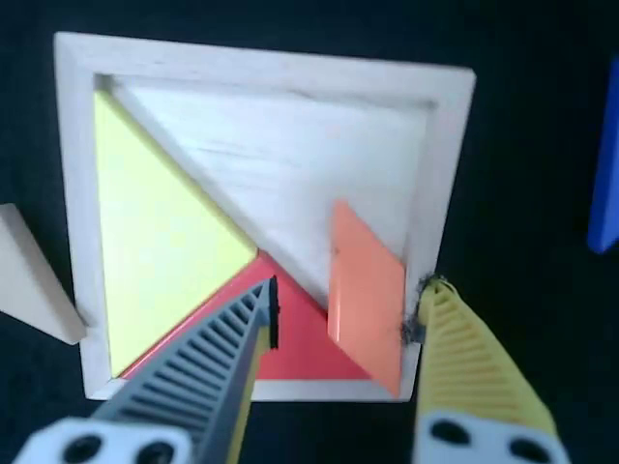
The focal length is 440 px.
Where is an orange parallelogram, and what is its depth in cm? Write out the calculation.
Pixel: (368, 291)
Endpoints: (329, 296), (404, 300)
Size in pixels = sqrt((404 - 329)**2 + (300 - 296)**2) = 75 px
True size ~ 2.6 cm
Depth = focal length * true size / size in pixels = 440 * 2.6 / 75 = 15.3 cm
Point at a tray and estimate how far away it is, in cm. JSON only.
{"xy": [272, 68], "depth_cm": 12.7}
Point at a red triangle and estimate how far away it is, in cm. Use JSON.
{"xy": [309, 349], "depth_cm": 15.4}
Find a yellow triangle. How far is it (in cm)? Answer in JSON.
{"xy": [156, 222], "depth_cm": 13.8}
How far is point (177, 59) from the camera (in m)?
0.125
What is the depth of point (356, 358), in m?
0.155
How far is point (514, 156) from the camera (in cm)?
14.0
